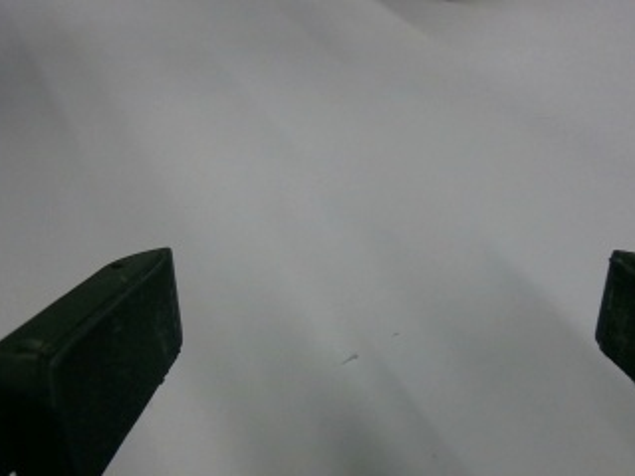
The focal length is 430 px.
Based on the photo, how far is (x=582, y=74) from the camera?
0.746 feet

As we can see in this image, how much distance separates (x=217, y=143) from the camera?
0.718 ft

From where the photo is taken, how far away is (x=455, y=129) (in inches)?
8.36

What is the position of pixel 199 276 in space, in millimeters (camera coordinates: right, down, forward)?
(-47, 16, 179)

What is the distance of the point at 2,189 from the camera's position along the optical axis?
8.39 inches

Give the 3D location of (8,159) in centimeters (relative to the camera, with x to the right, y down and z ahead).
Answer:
(-15.1, -3.9, 22.3)

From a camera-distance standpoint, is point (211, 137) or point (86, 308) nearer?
point (86, 308)

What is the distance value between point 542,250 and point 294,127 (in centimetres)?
13.1

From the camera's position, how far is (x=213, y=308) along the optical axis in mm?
171

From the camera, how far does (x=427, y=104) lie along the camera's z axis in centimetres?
22.4

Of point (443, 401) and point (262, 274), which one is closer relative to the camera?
point (443, 401)

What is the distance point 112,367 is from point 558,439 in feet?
0.451

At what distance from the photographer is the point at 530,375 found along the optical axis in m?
0.147

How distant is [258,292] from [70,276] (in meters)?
0.079

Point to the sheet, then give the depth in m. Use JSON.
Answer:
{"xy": [378, 199], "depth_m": 0.193}

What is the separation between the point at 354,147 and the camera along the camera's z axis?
0.211 meters

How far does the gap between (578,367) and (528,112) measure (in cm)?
13.2

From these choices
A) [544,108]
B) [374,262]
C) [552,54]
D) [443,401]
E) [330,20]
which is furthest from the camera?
[330,20]
